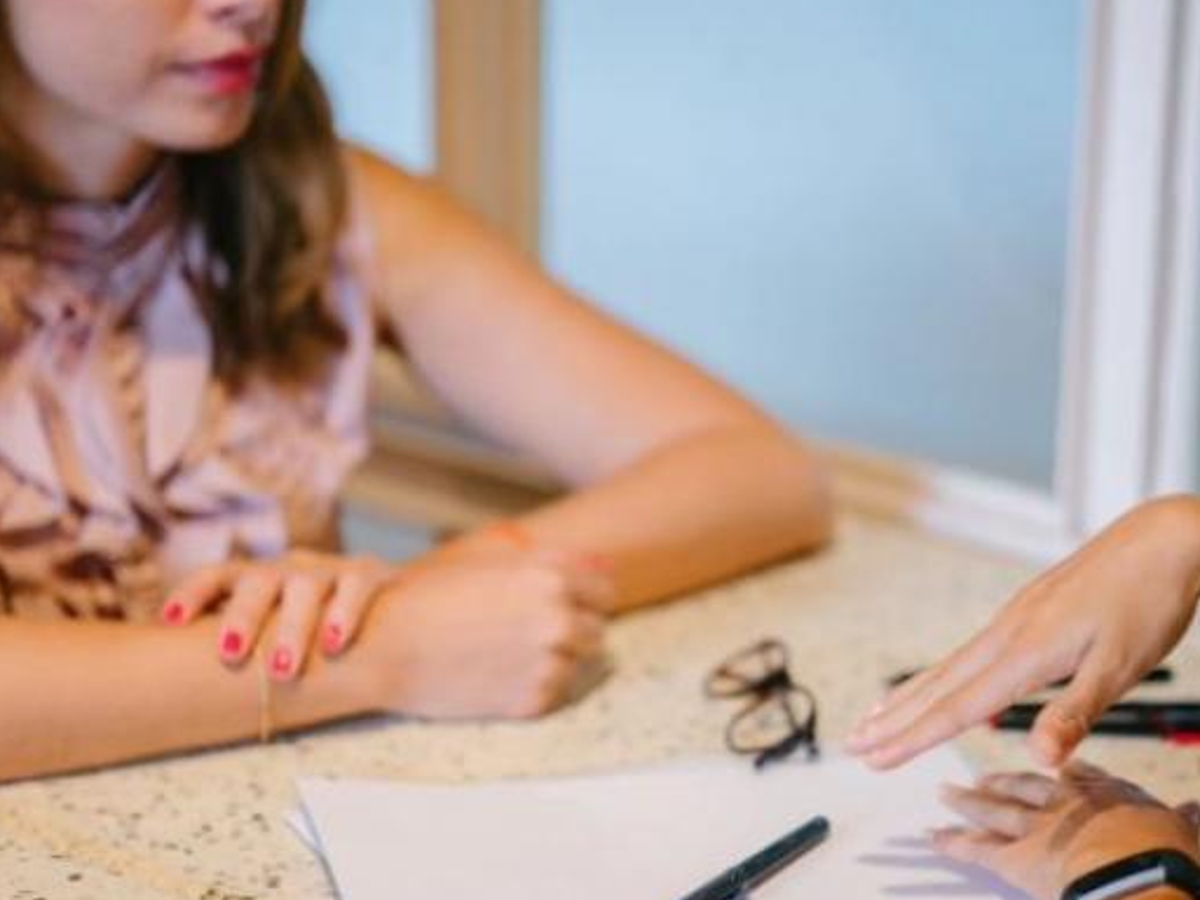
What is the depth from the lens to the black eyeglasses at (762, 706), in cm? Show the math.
Edges: (763, 638), (810, 759)
Actual size parallel to the image plane ~ 7.3 cm
Size in pixels = sqrt((810 - 763)**2 + (759 - 638)**2) = 130 px
Focal length ~ 2230 px
Distance = focal length * actual size / size in pixels = 2230 * 7.3 / 130 = 125.2 cm
